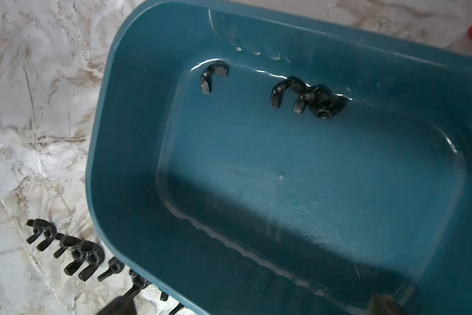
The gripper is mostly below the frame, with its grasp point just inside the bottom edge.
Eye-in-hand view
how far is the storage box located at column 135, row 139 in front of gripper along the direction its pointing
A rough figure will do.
5 inches.
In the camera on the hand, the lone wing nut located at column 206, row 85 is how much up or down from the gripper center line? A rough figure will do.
2 inches up.
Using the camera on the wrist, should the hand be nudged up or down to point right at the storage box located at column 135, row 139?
Up.
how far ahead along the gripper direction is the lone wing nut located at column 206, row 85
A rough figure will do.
6 inches.
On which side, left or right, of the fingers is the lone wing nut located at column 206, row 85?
Left.
